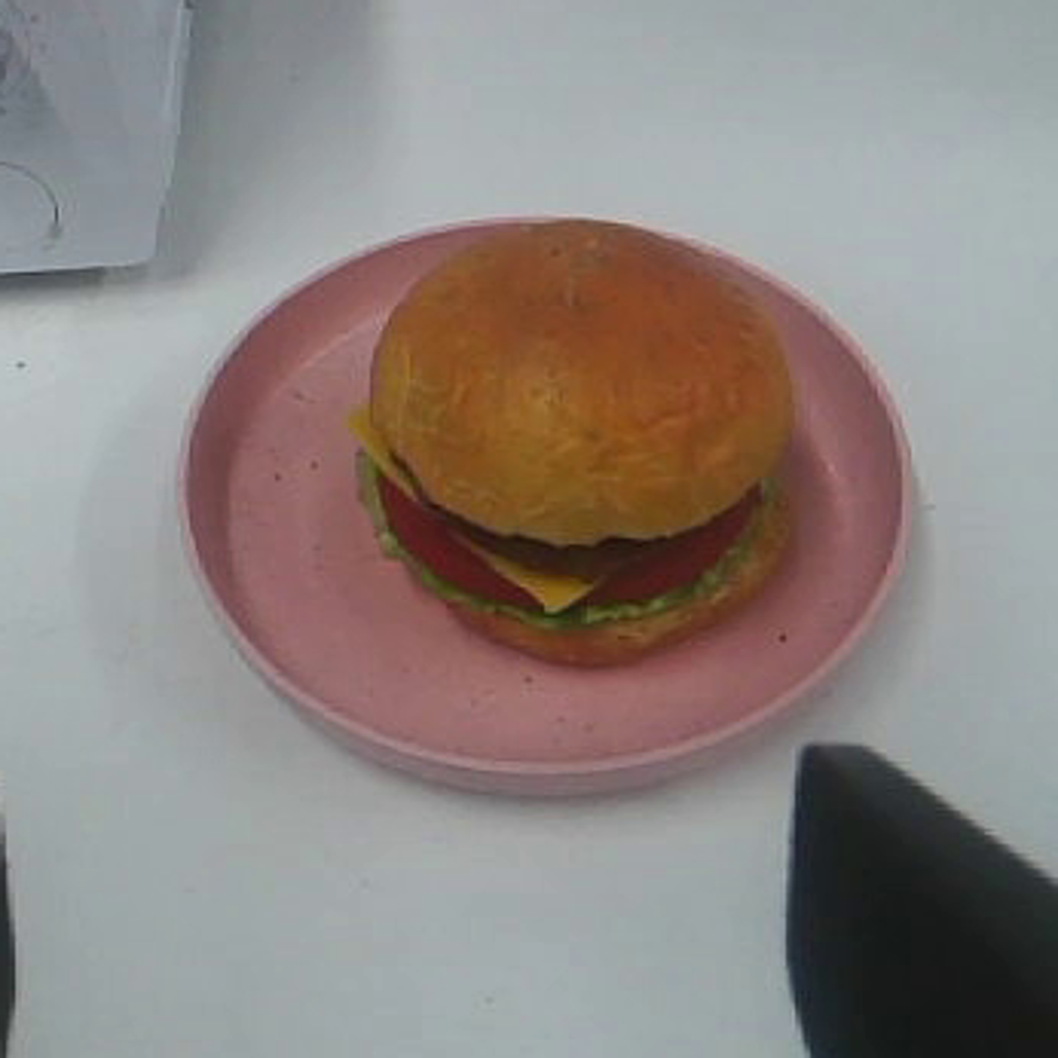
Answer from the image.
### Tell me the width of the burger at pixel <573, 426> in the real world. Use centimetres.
11.1cm

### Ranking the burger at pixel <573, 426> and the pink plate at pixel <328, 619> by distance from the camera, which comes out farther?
The pink plate

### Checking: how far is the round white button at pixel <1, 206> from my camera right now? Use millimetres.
494mm

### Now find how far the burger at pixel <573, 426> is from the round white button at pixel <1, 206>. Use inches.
9.2in

